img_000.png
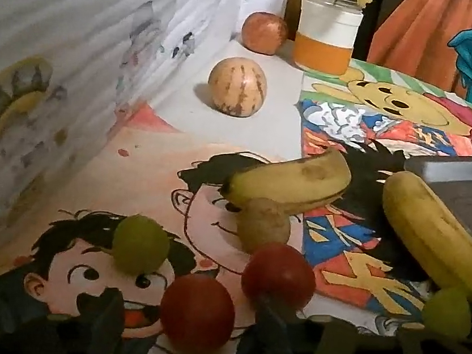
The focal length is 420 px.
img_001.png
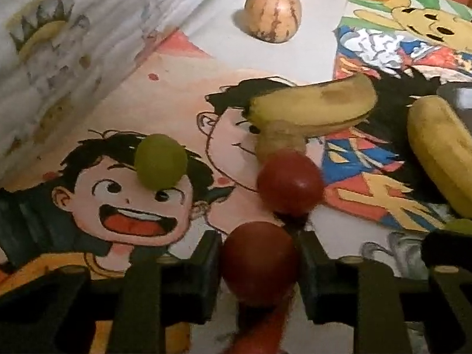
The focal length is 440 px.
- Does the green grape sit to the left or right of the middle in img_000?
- Left.
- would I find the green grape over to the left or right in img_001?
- Left.
